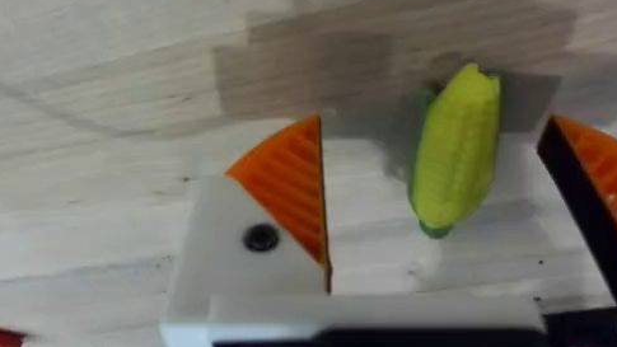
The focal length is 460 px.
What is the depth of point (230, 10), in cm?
18.0
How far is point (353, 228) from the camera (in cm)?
25.2
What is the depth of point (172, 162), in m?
0.23
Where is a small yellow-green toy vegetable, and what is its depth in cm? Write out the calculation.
Position in the image: (453, 173)
Edge pixels: (419, 144), (494, 157)
Size in the image = √((494 - 419)² + (157 - 144)²) = 76 px
True size ≈ 3.1 cm
Distance from the camera = focal length · true size / size in the image = 460 · 3.1 / 76 = 18.8 cm
